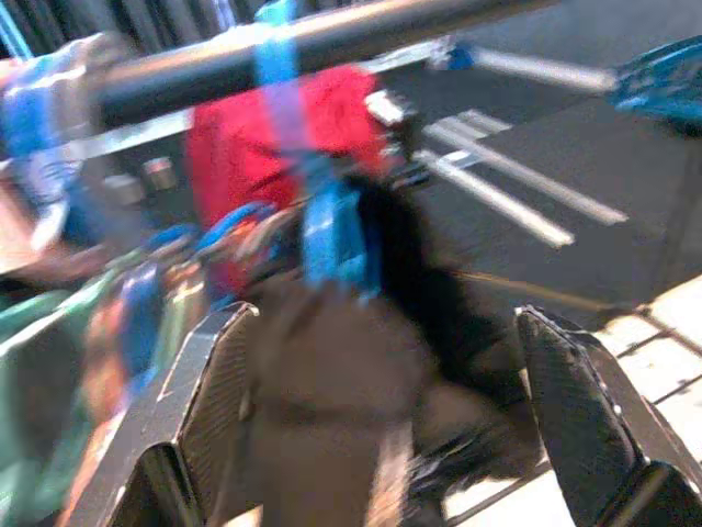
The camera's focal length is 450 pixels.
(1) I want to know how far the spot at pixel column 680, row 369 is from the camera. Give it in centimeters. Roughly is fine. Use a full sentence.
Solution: In camera coordinates, the spot at pixel column 680, row 369 has a depth of 93 centimeters.
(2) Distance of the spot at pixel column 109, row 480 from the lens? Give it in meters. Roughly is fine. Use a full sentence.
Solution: The depth of the spot at pixel column 109, row 480 is 0.06 meters.
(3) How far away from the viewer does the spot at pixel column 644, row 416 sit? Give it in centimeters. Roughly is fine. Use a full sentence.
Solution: Looking through the camera, the spot at pixel column 644, row 416 is about 7 centimeters away.
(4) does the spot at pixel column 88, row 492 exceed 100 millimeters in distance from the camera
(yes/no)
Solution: No.
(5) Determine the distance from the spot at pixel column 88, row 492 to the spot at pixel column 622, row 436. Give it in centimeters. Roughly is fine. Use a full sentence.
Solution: The distance of the spot at pixel column 88, row 492 from the spot at pixel column 622, row 436 is about 8 centimeters.
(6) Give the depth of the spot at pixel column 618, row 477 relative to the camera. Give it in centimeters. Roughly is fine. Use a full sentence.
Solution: In camera coordinates, the spot at pixel column 618, row 477 has a depth of 7 centimeters.
